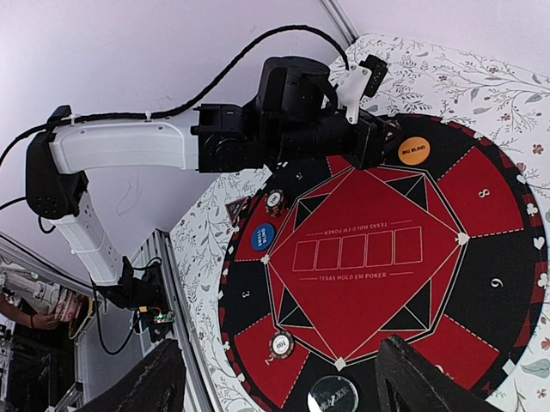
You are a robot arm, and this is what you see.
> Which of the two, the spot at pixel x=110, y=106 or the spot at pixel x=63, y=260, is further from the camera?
The spot at pixel x=63, y=260
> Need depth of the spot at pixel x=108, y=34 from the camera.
Roughly 0.461 m
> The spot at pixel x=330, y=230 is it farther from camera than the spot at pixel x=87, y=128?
Yes
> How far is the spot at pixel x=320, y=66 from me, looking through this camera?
Roughly 0.290 m
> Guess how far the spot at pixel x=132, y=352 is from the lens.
Roughly 0.553 m
